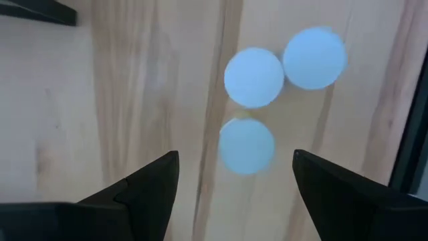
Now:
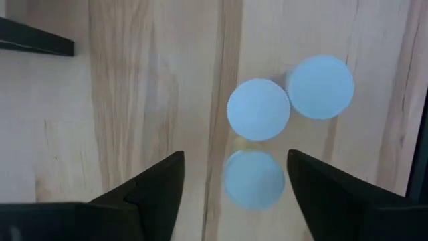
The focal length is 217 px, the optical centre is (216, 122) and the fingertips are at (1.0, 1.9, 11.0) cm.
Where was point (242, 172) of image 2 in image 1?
[236, 138]
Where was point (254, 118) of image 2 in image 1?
[249, 85]
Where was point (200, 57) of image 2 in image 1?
[201, 30]
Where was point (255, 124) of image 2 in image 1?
[250, 91]
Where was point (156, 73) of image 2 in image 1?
[157, 46]
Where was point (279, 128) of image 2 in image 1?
[273, 96]
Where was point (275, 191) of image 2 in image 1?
[267, 158]
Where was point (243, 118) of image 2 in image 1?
[240, 85]
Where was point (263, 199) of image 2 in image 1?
[256, 165]
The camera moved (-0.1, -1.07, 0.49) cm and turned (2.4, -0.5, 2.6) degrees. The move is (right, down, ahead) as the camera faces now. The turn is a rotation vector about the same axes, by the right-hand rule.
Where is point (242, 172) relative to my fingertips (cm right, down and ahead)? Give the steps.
Same point in image 1: (236, 138)
Lens distortion: small
With the camera's turn undone = (236, 138) rotated by (-2.4, 0.5, -2.6) degrees = (239, 146)
Shift in y = 146 − 172 = -26 px
Pixels from centre = 146 − 122 = 24 px
Depth = (focal length × move down − pixels from centre × move ahead) / shift = (217 × (-1.07) − 24 × 0.49) / (-26) = (-232.19 − 11.76) / (-26) = -243.95 / (-26) = 9.4 cm
Right of the camera = (x − centre x) × depth / focal length = (242 − 216) × 9.4 / 217 = 1.1 cm
Down from the camera = (y − centre y) × depth / focal length = (172 − 122) × 9.4 / 217 = 2.2 cm
From the fingertips = (right, down, depth) − fingertips = (1.1, 2.2, 9.4) − (1.0, 1.9, 11.0) = (0.1, 0.3, -1.6) cm
Between the fingers? yes
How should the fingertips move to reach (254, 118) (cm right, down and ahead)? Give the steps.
Same point in image 1: (249, 85)
Lens distortion: small
With the camera's turn undone = (249, 85) rotated by (-2.4, 0.5, -2.6) degrees = (249, 93)
Shift in y = 93 − 118 = -25 px
Pixels from centre = 93 − 122 = -29 px
Depth = (focal length × move down − pixels from centre × move ahead) / shift = (217 × (-1.07) − (-29) × 0.49) / (-25) = (-232.19 − (-14.21)) / (-25) = -217.98 / (-25) = 8.7 cm
Right of the camera = (x − centre x) × depth / focal length = (254 − 216) × 8.7 / 217 = 1.5 cm
Down from the camera = (y − centre y) × depth / focal length = (118 − 122) × 8.7 / 217 = -0.2 cm
From the fingertips = (right, down, depth) − fingertips = (1.5, -0.2, 8.7) − (1.0, 1.9, 11.0) = (0.5, -2.1, -2.3) cm
Between the fingers? no
